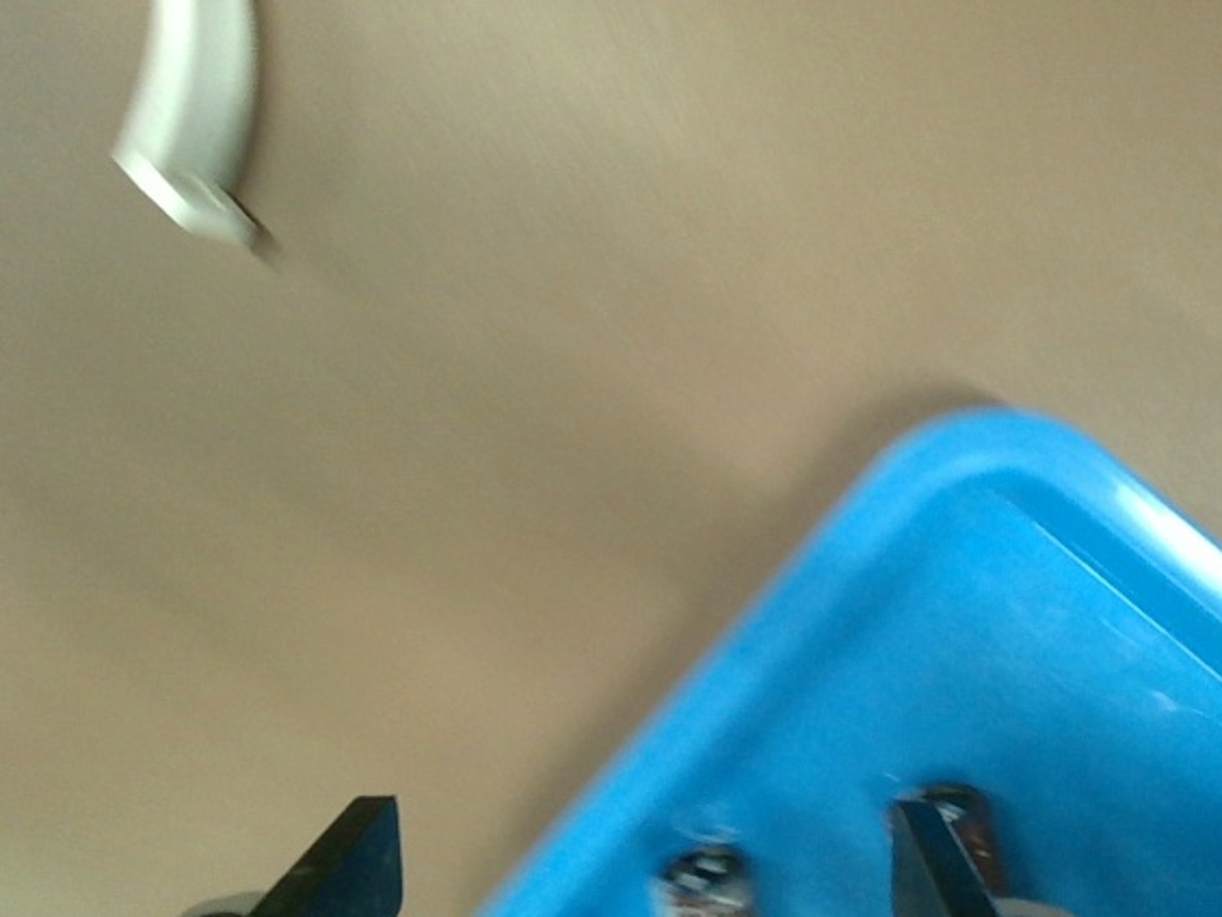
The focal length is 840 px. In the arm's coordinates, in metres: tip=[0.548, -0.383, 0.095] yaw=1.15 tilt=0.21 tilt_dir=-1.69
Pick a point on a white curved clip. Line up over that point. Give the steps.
White curved clip: at (184, 139)
Spot straight below the gripper: (711, 717)
Gap right in the image: about -0.160 m
Gap up in the image: about 0.168 m
Image right, in the arm's axes = (cos(yaw), sin(yaw)) = (cos(1.15), sin(1.15)) = (0.408, 0.913)
Image up, in the arm's axes = (-sin(yaw), cos(yaw)) = (-0.913, 0.408)
Move = gap right * image right + gap up * image up = -0.160 * (0.408, 0.913) + 0.168 * (-0.913, 0.408) = (-0.219, -0.078) m
New position = tip + move = (0.548, -0.383) + (-0.219, -0.078) = (0.329, -0.461) m
Length of the move = sqrt((-0.219)^2 + (-0.078)^2) = 0.232 m
Already lined up (within 0.02 m)? 0.232 >= 0.02, so no
